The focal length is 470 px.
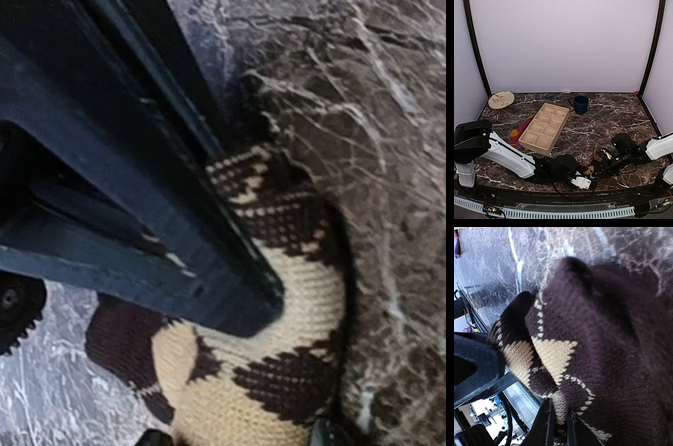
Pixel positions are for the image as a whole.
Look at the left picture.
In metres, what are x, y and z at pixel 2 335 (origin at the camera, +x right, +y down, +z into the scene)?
(-0.077, 0.040, 0.147)

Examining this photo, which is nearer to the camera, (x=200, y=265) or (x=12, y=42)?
(x=12, y=42)

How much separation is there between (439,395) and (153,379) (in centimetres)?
7.8

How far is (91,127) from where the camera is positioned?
6.8 centimetres

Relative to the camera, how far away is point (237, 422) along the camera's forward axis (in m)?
0.091

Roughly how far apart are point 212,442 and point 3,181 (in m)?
0.070

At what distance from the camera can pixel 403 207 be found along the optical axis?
91mm

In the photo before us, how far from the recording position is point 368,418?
0.096 meters

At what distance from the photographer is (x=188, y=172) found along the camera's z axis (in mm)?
80

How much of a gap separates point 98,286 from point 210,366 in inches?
1.17

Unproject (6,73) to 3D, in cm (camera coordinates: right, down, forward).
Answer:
(-3.3, -2.2, 6.2)

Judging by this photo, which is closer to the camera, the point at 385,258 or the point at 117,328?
the point at 385,258

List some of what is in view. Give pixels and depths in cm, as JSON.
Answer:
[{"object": "sock", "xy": [250, 402], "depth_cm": 9.1}]

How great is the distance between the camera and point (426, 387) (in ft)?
0.281

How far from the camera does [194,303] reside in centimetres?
9.2

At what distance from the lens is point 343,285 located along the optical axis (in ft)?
0.305

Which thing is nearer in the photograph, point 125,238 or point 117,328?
point 125,238

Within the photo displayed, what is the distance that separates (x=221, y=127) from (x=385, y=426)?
0.242ft
